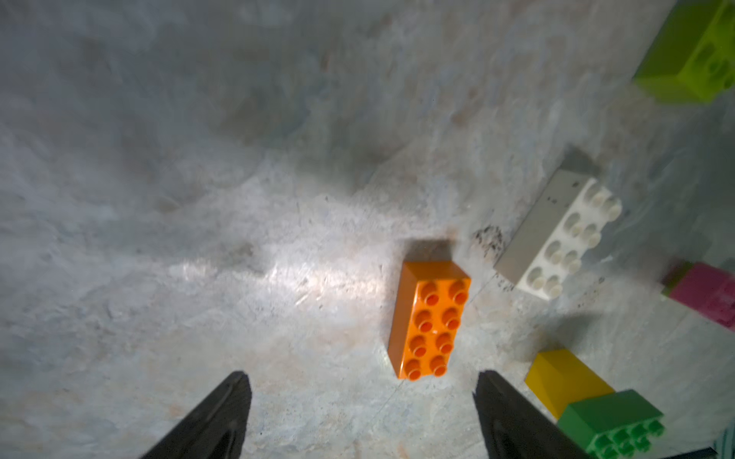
**Which side of the frame, right or left, holds the lime brick near x=613, y=423?**
right

**If you cropped inward from the right edge of this photo, which would be cut off first, the orange brick near x=435, y=284 or the yellow brick near x=562, y=381?**
the yellow brick

**In the camera's view, should the gripper head left or right to get from the orange brick near x=435, y=284 to the yellow brick near x=562, y=381?**
right

**In the camera image, with column numbers increasing leftward, does the lime brick near x=613, y=423 have a smaller or larger column number than the gripper?**
smaller

